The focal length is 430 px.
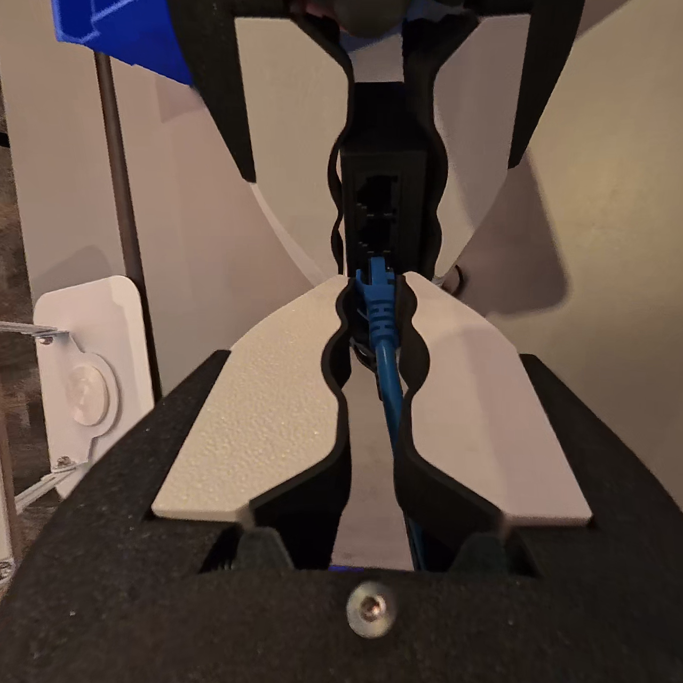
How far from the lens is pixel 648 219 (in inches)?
9.07

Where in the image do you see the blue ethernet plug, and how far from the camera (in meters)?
[380,311], 0.125 meters

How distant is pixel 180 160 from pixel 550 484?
416 mm

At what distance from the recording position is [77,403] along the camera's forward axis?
0.472 metres

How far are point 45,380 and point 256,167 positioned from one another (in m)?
0.495

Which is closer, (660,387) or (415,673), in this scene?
(415,673)

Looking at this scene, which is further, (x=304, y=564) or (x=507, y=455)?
(x=304, y=564)

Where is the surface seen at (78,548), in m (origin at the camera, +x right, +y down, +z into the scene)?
(-0.035, 0.027, 0.064)

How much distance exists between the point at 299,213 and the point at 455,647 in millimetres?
111

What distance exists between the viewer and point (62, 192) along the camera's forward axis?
1.554 ft

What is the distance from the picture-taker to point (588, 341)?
253mm

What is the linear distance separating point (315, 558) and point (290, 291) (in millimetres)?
214

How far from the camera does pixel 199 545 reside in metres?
0.064

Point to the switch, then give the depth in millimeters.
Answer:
(383, 206), 124 millimeters

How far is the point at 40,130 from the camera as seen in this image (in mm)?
480

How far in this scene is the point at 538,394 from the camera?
8.3cm

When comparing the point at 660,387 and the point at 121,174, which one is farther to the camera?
the point at 121,174

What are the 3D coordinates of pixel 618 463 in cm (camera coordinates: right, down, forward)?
(4.7, 2.0, 7.0)

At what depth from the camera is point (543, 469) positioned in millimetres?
70
